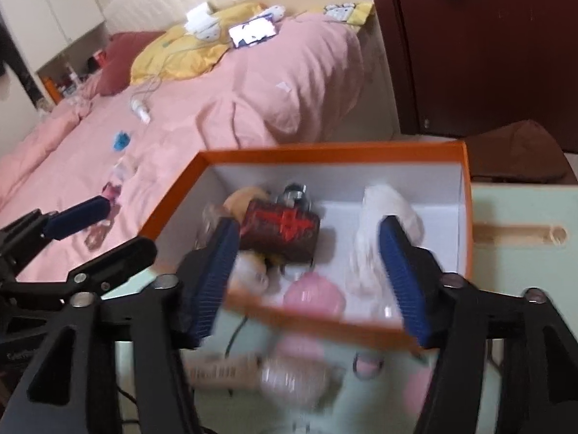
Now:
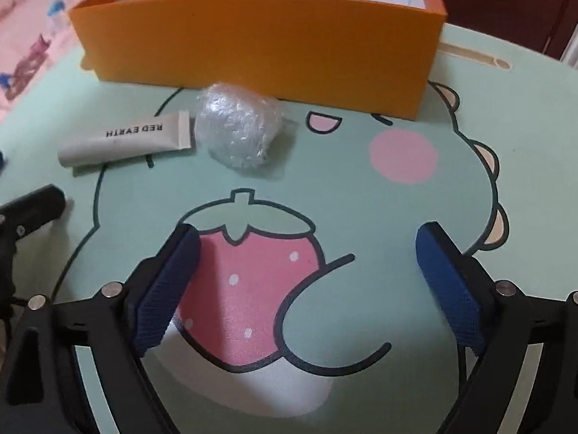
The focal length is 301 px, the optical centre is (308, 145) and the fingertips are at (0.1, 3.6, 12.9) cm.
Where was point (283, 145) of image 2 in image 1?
[332, 391]
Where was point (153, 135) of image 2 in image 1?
[228, 380]
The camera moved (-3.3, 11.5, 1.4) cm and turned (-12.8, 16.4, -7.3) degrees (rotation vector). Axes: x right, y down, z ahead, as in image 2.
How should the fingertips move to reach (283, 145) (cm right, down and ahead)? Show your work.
In image 1: (332, 391)
Lens distortion: too large to triangulate
Depth by eye: about 15.3 cm
Right of the camera = (x - centre x) * depth / focal length = (283 - 308) * 15.3 / 301 = -1.3 cm
Down from the camera = (y - centre y) * depth / focal length = (145 - 145) * 15.3 / 301 = 0.0 cm
Offset = (right, down, depth) - fingertips = (-1.3, 0.0, 15.3) - (0.1, 3.6, 12.9) = (-1.4, -3.6, 2.4) cm
Between the fingers? no
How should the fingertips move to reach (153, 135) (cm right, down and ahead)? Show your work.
In image 1: (228, 380)
Lens distortion: too large to triangulate
Depth by eye: about 14.2 cm
Right of the camera: about -8.1 cm
Down from the camera: about -0.5 cm
Offset = (right, down, depth) - fingertips = (-8.1, -0.5, 14.2) - (0.1, 3.6, 12.9) = (-8.2, -4.1, 1.3) cm
Between the fingers? no
